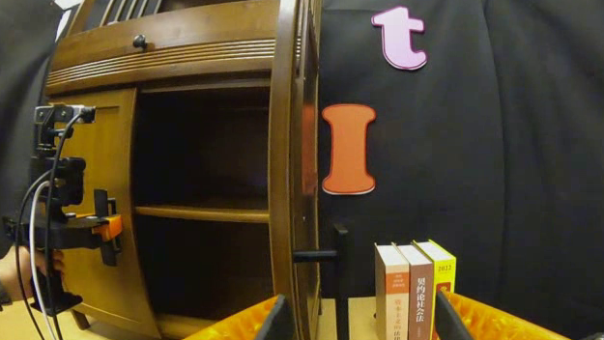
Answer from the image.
Point (555,37) is farther from the camera than point (133,40) by 7.5 inches.
Taking depth into account, point (133,40) and point (379,121) are 30.4 inches apart.
The camera sees point (387,127) at a depth of 38.1 inches.
Point (461,0) appears at a camera distance of 37.9 inches.
In camera coordinates, point (374,202) has a depth of 38.0 inches.
